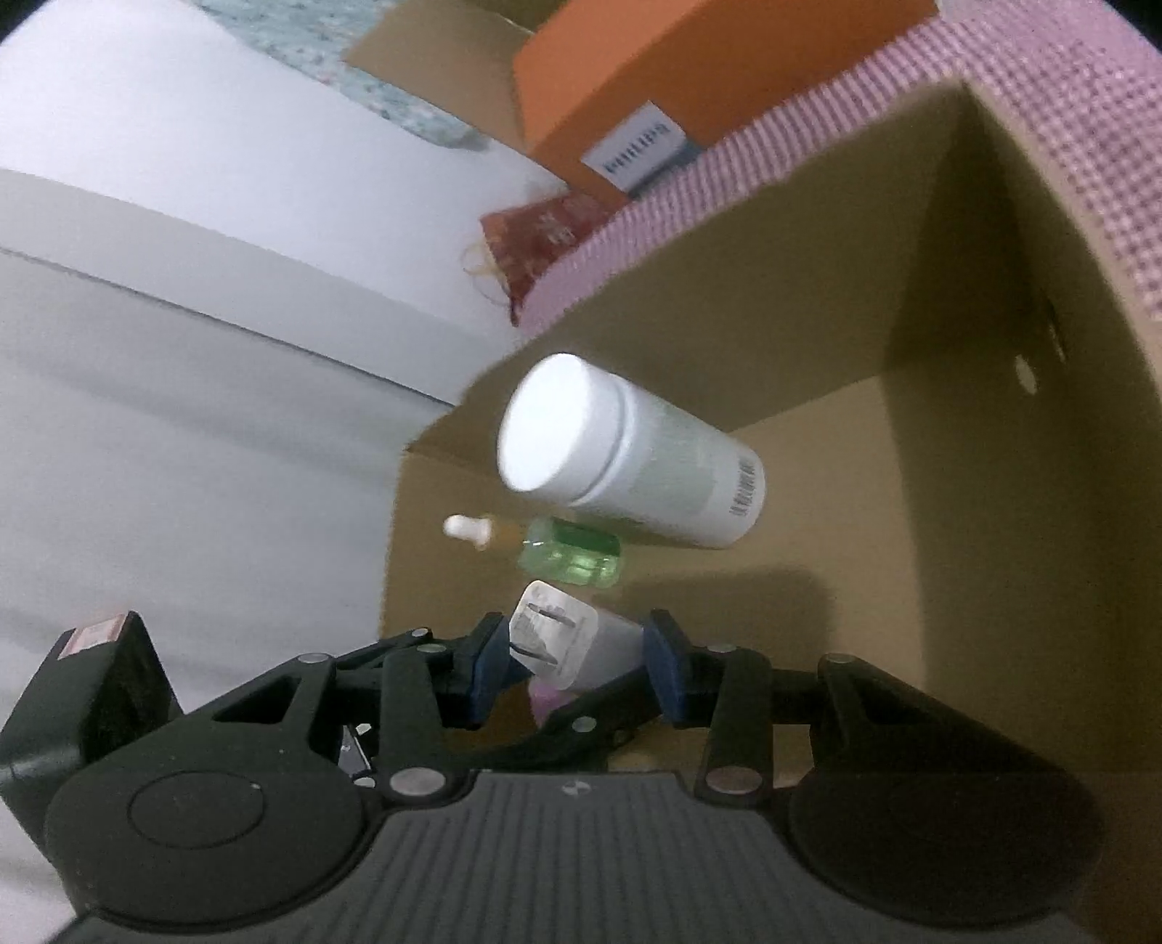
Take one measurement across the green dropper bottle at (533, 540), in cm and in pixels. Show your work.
Actual size: about 2.7 cm
Edges: (526, 572), (539, 517)
Size in pixels = sqrt((539 - 526)^2 + (572 - 517)^2) = 57 px
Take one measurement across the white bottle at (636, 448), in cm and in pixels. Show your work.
Actual size: about 4.4 cm
Edges: (616, 516), (653, 395)
Size in pixels = sqrt((653 - 616)^2 + (516 - 395)^2) = 127 px
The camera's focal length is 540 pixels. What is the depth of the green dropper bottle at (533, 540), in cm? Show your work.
Distance from the camera = focal length * actual size / size in pixels = 540 * 2.7 / 57 = 25.6 cm
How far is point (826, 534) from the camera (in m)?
0.20
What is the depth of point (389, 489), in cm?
118.0
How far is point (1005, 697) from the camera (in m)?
0.12
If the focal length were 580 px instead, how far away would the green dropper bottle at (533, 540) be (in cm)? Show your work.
Distance from the camera = focal length * actual size / size in pixels = 580 * 2.7 / 57 = 27.5 cm
